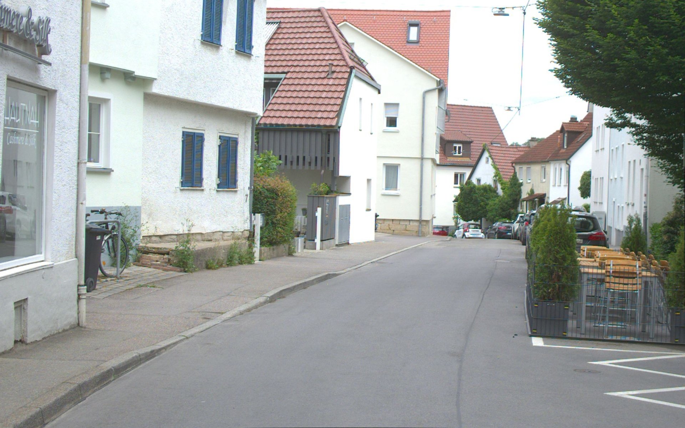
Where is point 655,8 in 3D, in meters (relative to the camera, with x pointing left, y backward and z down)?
(-5.34, -20.68, -3.39)

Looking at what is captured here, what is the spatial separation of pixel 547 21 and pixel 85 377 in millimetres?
15944

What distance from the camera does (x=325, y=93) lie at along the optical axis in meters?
40.1

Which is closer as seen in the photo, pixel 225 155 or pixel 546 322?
pixel 546 322

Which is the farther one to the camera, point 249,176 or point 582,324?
point 249,176

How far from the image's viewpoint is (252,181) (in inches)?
1019

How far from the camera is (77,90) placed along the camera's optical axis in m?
12.3

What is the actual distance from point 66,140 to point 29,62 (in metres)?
1.60

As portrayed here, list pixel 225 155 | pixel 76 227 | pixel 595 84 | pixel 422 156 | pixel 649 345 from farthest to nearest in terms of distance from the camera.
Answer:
pixel 422 156 > pixel 225 155 > pixel 595 84 > pixel 649 345 > pixel 76 227

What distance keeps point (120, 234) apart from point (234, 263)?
557 cm

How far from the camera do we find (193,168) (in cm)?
2335

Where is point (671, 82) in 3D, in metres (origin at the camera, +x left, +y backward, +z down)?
(-5.62, -20.71, -2.15)

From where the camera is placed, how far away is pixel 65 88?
11.8 m

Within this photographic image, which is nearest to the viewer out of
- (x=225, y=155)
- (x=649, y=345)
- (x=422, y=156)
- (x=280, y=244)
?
(x=649, y=345)

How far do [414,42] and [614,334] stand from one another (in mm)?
51145

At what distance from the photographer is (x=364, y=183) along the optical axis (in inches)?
1614

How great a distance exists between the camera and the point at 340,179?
135 feet

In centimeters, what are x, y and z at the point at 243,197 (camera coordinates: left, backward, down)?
(201, -2549, -26)

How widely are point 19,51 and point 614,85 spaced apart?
14404mm

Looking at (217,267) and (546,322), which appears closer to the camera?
(546,322)

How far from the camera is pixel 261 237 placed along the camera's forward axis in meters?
26.2

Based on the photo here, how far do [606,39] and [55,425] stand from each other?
15557 millimetres

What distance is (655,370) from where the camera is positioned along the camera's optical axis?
11855 millimetres
